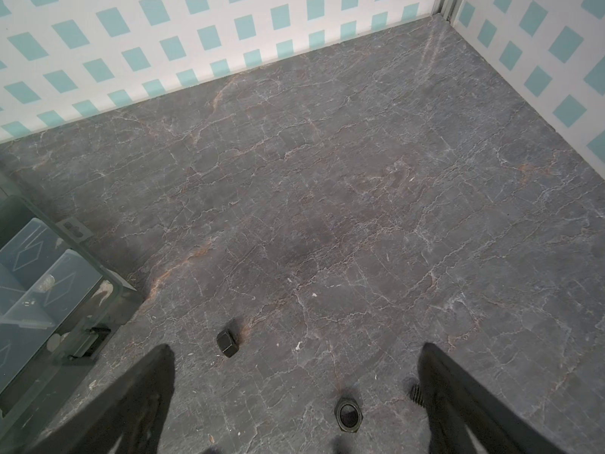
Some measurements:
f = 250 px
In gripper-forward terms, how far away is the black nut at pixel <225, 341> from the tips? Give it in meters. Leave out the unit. 0.098
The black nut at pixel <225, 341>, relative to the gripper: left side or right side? left
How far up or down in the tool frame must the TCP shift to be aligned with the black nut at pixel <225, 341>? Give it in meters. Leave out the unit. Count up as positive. -0.110
